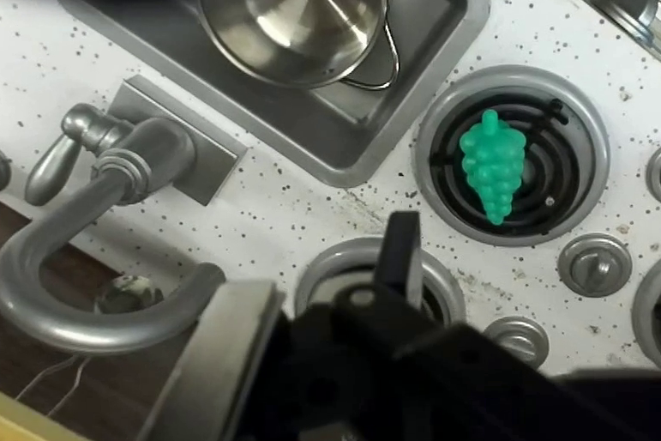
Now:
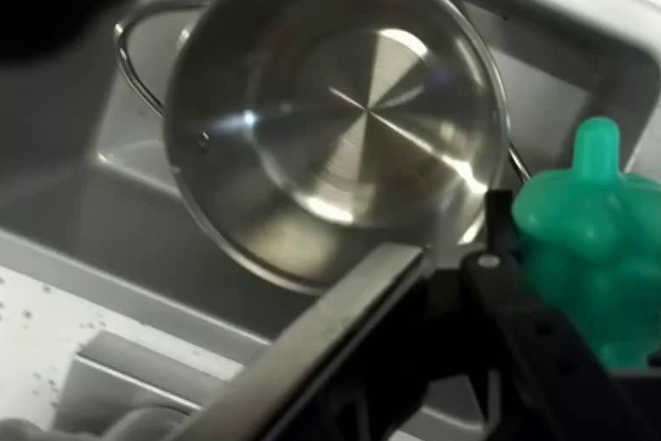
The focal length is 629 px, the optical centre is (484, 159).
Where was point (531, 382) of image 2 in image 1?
on the gripper
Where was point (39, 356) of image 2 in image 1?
[98, 81]
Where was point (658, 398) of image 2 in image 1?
on the gripper
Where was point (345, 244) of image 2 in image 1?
[281, 57]
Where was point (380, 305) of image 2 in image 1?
on the gripper
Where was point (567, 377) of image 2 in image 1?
on the gripper
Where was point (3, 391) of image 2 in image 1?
[74, 97]
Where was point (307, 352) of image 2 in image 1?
on the gripper
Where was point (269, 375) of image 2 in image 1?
on the gripper
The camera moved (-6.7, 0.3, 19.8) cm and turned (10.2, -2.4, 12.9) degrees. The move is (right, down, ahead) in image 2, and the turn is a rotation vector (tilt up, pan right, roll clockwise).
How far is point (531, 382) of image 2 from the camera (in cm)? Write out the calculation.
In image 1: it moves with the camera, so can't triangulate
Depth ~ 8.5 cm
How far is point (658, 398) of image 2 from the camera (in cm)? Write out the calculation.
In image 1: it moves with the camera, so can't triangulate
Depth ~ 9.1 cm
